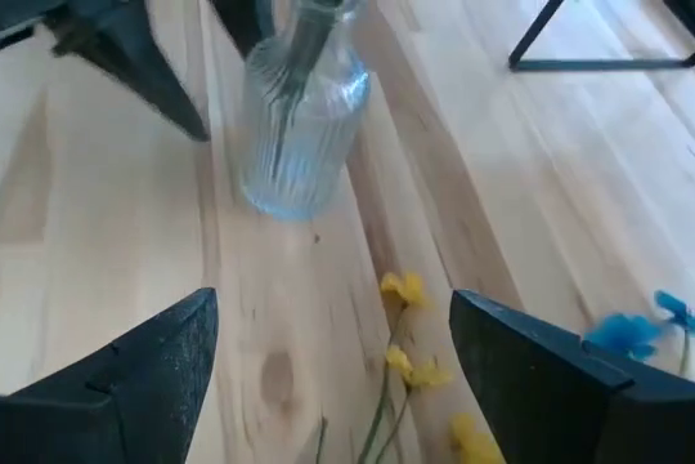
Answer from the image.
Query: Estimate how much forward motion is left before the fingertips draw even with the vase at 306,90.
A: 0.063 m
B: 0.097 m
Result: B
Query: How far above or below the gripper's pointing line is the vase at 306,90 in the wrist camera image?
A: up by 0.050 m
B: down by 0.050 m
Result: A
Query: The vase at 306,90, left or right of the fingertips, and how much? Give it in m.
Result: left by 0.008 m
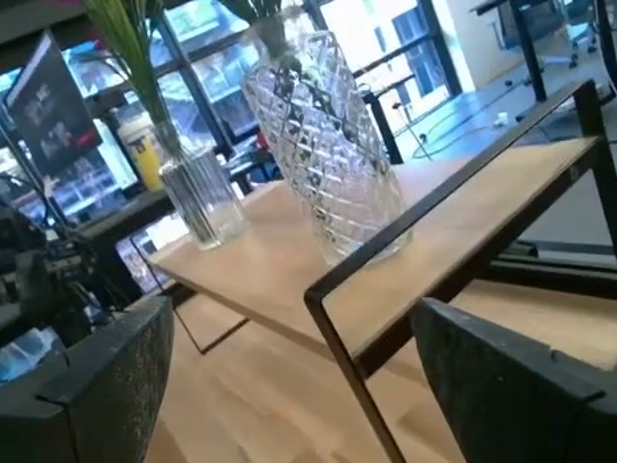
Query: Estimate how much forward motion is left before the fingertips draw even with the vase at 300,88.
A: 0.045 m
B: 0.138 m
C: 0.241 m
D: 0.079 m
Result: B
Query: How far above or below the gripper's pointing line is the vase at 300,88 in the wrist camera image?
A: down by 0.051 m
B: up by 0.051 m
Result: B
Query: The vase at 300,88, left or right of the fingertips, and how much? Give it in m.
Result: right by 0.011 m
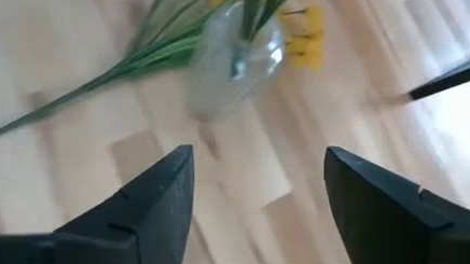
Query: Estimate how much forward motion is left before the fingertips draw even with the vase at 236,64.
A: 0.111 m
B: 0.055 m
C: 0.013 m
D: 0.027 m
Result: A
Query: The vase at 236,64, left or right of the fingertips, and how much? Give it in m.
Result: left by 0.007 m
